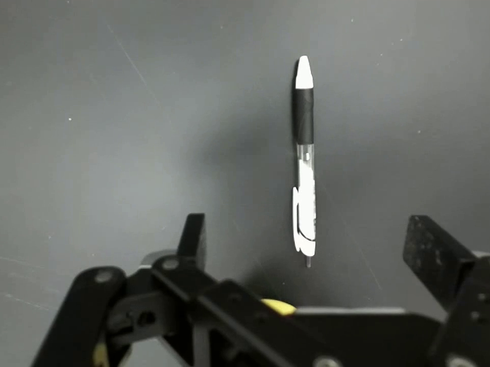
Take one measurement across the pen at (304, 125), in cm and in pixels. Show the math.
True size ≈ 13.3 cm
Endpoints: (304, 55), (304, 254)
Size in pixels = 254 − 55 = 199 px
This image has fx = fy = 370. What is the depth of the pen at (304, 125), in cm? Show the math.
Distance from the camera = focal length × true size ÷ size in pixels = 370 × 13.3 ÷ 199 = 24.7 cm
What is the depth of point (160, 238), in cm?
26.3
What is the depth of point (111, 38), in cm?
23.4
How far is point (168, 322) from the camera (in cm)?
11.7
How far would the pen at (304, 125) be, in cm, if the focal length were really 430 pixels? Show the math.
Distance from the camera = focal length × true size ÷ size in pixels = 430 × 13.3 ÷ 199 = 28.7 cm
